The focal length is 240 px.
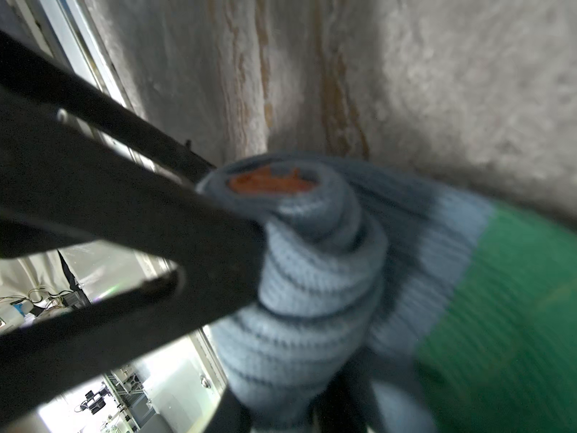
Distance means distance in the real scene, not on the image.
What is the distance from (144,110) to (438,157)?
0.394 feet

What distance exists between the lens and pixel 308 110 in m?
0.064

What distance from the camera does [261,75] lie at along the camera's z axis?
0.224 feet

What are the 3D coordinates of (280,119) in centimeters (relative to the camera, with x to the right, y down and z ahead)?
(-0.3, -2.7, 7.0)

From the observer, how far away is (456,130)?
0.159 ft

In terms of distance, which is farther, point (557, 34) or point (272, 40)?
point (272, 40)

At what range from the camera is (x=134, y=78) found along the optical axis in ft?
0.344

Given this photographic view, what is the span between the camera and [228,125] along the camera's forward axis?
8.3 cm

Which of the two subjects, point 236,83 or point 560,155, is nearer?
point 560,155

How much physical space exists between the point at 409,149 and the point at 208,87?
66 millimetres

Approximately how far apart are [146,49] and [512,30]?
111 millimetres

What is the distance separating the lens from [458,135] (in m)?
0.049

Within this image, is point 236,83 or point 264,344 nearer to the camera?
point 264,344

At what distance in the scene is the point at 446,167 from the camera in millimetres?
52

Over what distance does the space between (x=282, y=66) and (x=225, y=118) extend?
0.093 feet

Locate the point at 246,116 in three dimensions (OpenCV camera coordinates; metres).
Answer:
(-0.014, -0.030, 0.077)

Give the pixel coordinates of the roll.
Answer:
(320, 280)

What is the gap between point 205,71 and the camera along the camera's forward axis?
0.079 m
